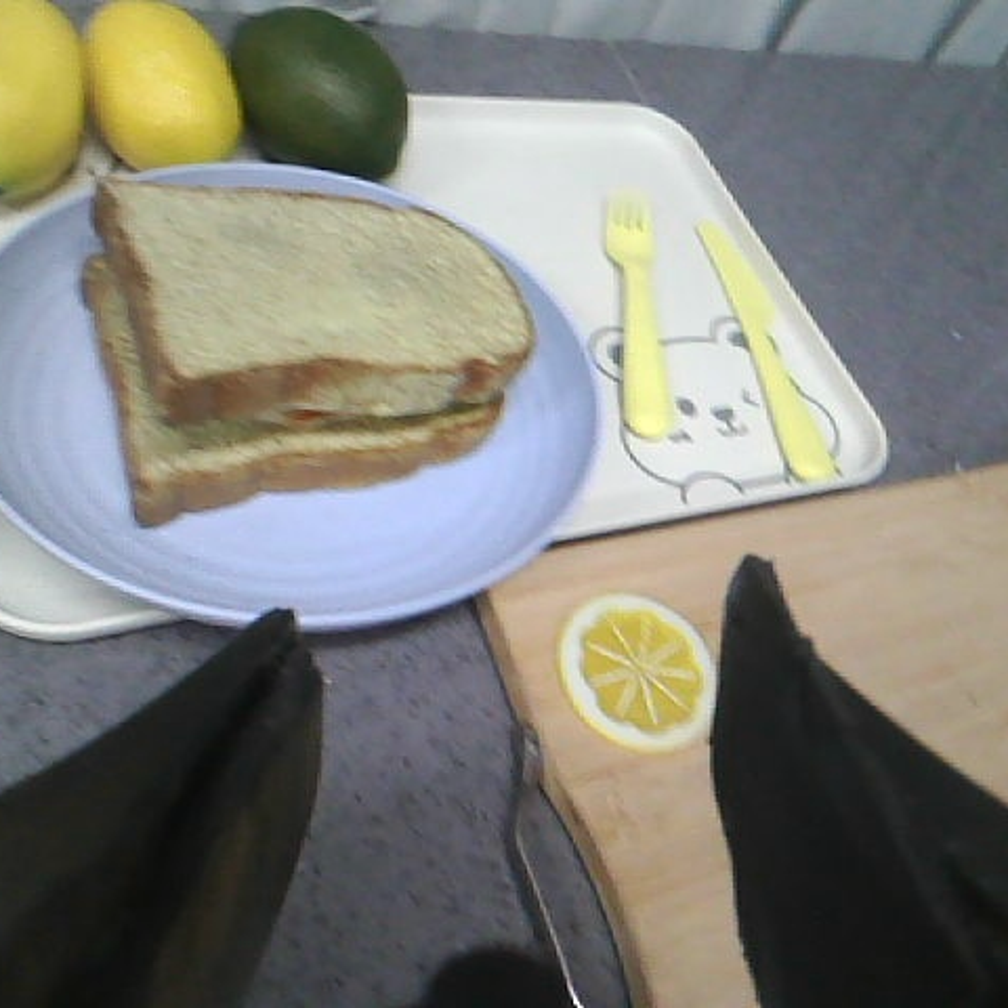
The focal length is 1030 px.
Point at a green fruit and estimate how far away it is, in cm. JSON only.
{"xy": [322, 85], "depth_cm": 43.4}
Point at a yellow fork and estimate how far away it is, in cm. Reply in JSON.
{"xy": [635, 316], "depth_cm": 47.6}
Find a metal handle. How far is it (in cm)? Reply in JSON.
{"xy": [547, 916], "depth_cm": 30.9}
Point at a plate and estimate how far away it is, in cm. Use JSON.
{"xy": [57, 418], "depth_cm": 35.5}
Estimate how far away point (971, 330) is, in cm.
57.5
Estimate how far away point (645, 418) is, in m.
0.443
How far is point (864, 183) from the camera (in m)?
0.638
